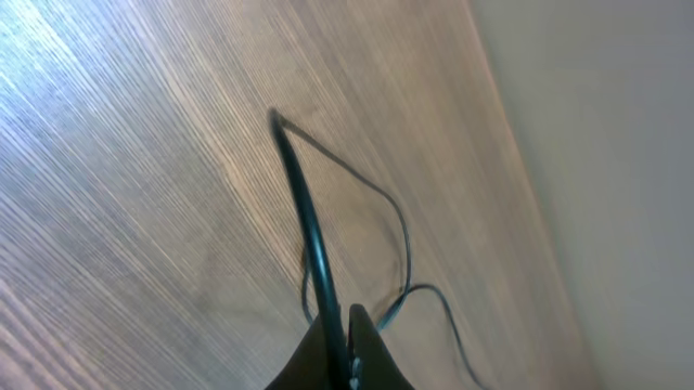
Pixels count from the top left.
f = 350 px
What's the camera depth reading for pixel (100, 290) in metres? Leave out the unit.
0.199
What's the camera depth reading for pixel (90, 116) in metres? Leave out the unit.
0.199
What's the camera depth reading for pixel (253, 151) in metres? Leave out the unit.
0.258
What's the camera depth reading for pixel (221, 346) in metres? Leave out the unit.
0.240
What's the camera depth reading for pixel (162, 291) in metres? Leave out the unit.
0.218
